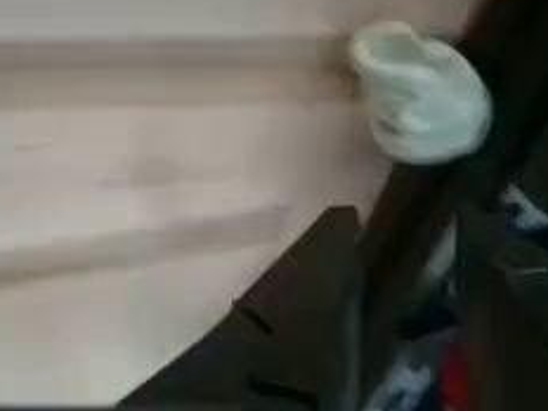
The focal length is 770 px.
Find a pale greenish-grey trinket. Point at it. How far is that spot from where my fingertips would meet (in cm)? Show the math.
Where the fingertips would meet: pixel (421, 251), depth ≈ 10.9 cm
Pale greenish-grey trinket: pixel (421, 88), depth ≈ 13.4 cm
Forward = object depth − fingertip depth = 13.4 − 10.9 = 2.5 cm
Right of the fingertips ≈ 0.3 cm
Down from the fingertips ≈ -2.4 cm
Distance = √(forward² + right² + down²) = √(2.5² + 0.3² + (-2.4)²) = 3.5 cm
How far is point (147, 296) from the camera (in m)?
0.157
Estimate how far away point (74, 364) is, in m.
0.161
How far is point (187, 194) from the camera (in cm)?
14.2
